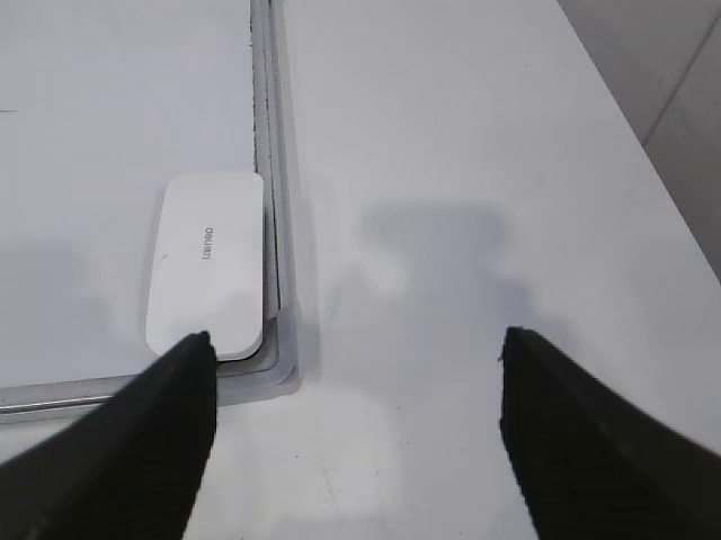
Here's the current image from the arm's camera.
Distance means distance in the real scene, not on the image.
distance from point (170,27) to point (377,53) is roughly 18.0cm
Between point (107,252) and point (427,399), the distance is 21.3cm.
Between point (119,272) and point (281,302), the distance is 10.1cm.
